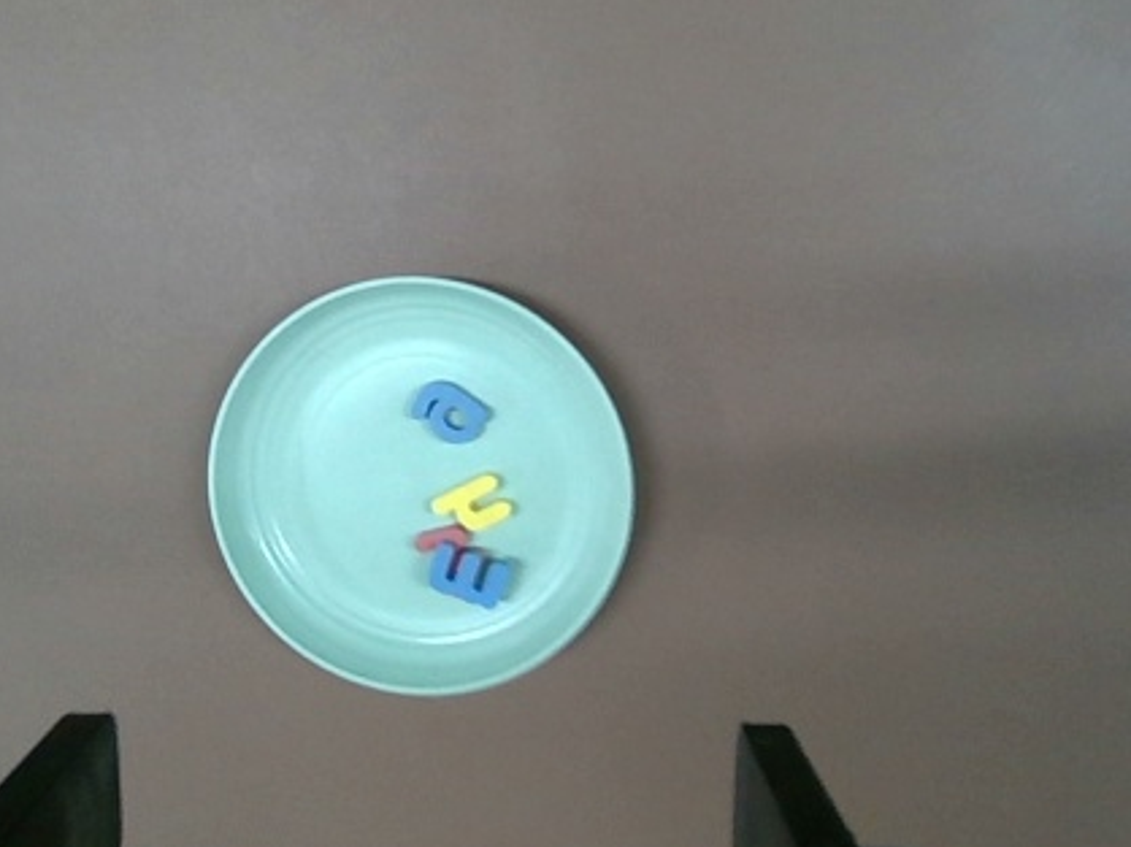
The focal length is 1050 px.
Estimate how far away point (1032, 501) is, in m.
0.487
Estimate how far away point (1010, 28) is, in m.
0.459
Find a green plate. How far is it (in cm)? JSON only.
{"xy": [328, 474], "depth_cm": 51.3}
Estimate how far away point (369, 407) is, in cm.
50.6
